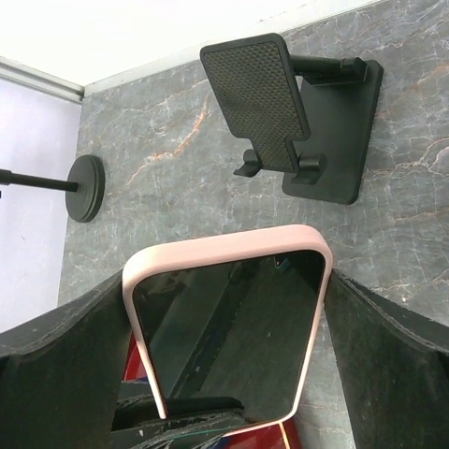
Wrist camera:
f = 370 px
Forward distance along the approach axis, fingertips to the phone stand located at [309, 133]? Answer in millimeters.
112
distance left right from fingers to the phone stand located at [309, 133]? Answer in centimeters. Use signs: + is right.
4.9
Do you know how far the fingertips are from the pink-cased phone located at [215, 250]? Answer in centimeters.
3.1
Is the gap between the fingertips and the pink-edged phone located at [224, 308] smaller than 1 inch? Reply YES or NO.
YES.
